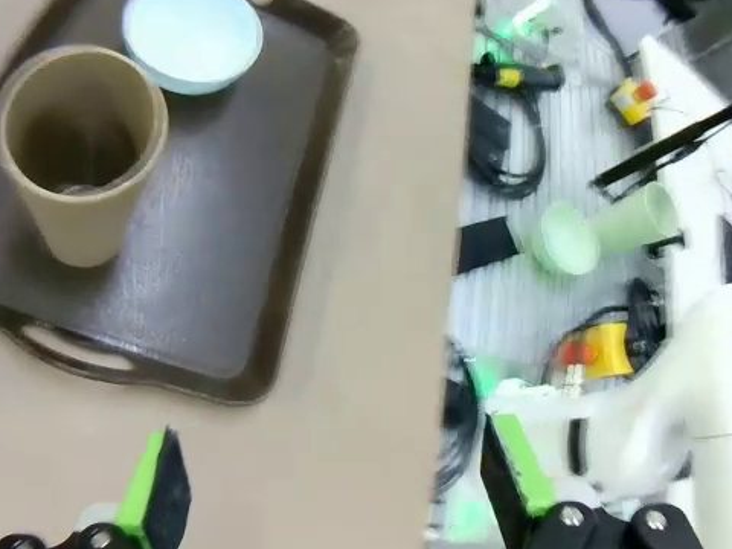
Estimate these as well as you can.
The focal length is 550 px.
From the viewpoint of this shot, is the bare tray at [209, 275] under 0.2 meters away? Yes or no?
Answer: No
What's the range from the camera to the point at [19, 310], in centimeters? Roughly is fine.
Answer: 34
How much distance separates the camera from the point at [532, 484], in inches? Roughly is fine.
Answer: 5
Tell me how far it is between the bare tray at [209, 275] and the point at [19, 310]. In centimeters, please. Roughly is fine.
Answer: 15
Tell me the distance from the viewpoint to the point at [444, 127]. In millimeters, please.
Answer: 584
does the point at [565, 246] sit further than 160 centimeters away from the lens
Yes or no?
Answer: No
